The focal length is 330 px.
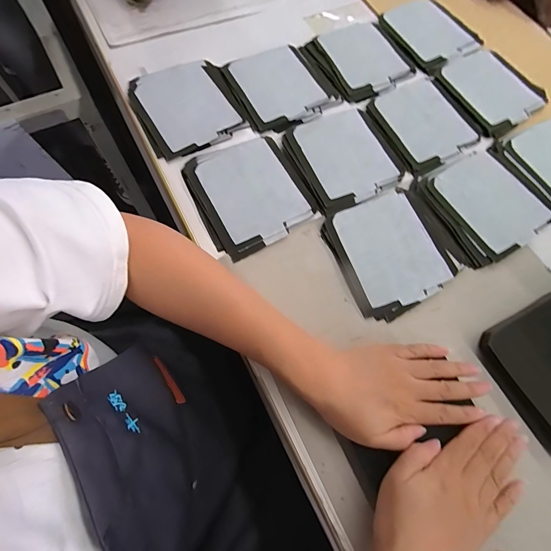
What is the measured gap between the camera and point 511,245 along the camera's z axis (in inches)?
16.33

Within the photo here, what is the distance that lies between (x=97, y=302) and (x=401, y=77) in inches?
21.17

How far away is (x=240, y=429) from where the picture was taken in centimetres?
45.9

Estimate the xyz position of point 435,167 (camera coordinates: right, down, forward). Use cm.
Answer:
(22.1, -14.8, 46.1)

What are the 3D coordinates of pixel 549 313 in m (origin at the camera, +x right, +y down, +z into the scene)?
(0.322, 0.044, 0.392)

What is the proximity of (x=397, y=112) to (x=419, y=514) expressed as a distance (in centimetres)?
49.1

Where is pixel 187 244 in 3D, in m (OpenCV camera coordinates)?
(-0.086, -0.031, 0.326)

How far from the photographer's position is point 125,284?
0.977ft

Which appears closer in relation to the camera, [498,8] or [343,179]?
[343,179]

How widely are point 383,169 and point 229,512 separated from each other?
1.556ft

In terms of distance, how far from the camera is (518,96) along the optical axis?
499 millimetres

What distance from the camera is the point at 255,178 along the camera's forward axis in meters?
0.432

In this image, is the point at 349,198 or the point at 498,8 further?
the point at 498,8

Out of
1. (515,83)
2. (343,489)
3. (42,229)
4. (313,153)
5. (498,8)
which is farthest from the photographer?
(498,8)

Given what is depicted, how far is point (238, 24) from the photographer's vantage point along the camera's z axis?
55.8 cm

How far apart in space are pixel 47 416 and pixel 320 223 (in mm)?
329

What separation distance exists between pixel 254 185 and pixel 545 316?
381 millimetres

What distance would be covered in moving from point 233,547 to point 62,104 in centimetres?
75.3

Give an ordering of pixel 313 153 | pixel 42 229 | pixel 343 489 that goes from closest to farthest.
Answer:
pixel 42 229 < pixel 343 489 < pixel 313 153

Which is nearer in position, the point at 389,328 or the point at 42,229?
the point at 42,229

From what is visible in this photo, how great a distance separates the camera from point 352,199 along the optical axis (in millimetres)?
432

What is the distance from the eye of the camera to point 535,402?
35.5 centimetres

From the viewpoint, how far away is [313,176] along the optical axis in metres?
0.447
